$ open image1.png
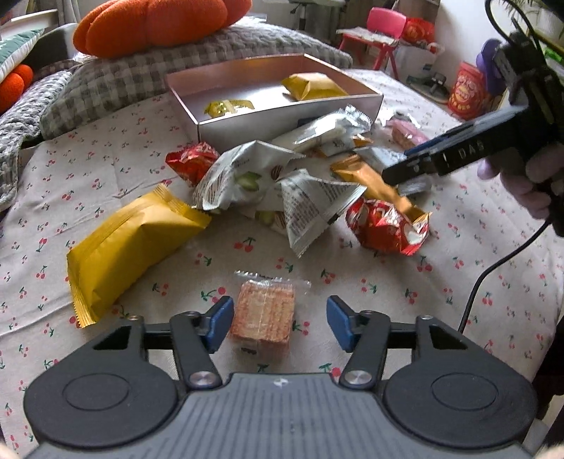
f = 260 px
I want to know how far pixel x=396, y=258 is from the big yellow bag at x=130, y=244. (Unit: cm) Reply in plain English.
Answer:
Close to 20.0 centimetres.
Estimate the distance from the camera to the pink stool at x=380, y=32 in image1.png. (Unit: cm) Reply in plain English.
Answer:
124.0 centimetres, roughly.
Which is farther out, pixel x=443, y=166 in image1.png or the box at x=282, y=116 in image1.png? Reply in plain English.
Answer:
I'd go with the box at x=282, y=116 in image1.png.
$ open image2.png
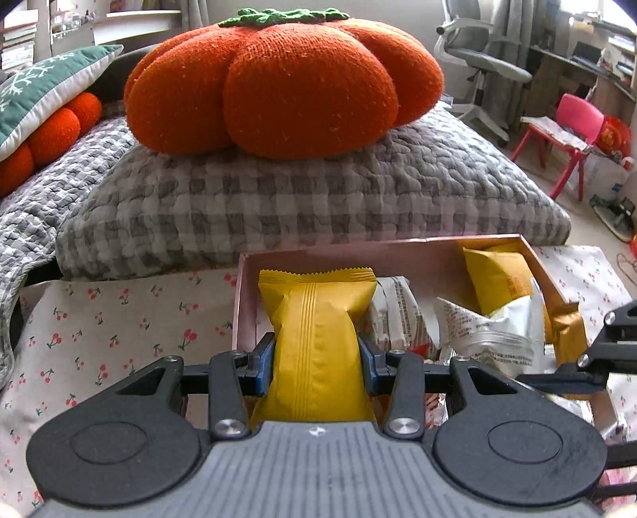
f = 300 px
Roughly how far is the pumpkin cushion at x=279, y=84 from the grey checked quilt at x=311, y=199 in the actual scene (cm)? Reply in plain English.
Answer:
Approximately 10.4 centimetres.
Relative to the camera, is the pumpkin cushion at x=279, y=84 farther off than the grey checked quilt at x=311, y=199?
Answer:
No
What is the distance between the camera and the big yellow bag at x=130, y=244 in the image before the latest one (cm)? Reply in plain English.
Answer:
15.3 centimetres.
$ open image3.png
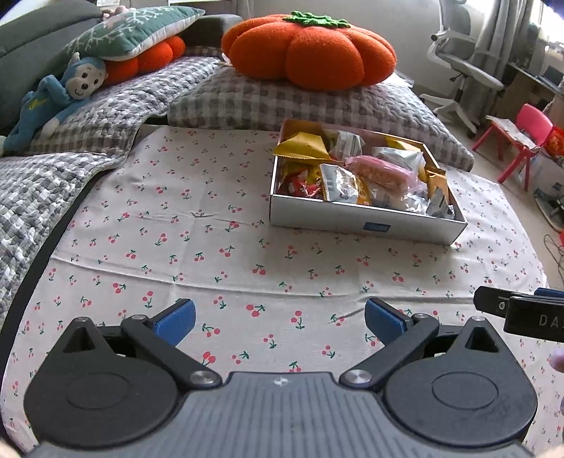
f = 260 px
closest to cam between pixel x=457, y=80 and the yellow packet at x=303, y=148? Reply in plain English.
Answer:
The nearer one is the yellow packet at x=303, y=148.
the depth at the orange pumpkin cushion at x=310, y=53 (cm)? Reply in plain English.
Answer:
I'd say 35.2 centimetres.
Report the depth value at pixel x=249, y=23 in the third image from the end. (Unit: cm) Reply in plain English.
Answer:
The depth is 50.2 centimetres.
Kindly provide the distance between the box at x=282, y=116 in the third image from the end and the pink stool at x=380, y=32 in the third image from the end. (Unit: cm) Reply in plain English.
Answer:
That's roughly 172.9 centimetres.
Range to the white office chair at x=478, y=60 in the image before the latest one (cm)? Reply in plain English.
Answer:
I'd estimate 107.4 centimetres.
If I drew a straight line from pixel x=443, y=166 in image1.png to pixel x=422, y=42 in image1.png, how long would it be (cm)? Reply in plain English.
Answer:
About 175.5 centimetres apart.
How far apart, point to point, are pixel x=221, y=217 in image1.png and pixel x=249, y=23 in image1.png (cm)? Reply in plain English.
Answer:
About 60.9 centimetres, straight-line.
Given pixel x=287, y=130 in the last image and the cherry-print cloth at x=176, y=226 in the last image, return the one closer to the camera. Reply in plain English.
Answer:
The cherry-print cloth at x=176, y=226 in the last image, by the look of it.
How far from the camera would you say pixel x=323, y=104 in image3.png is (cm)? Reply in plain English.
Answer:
42.8 centimetres.
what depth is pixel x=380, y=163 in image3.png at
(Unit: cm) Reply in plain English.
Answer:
It's 29.9 centimetres away.
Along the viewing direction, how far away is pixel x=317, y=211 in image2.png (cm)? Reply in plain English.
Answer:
25.3 centimetres.
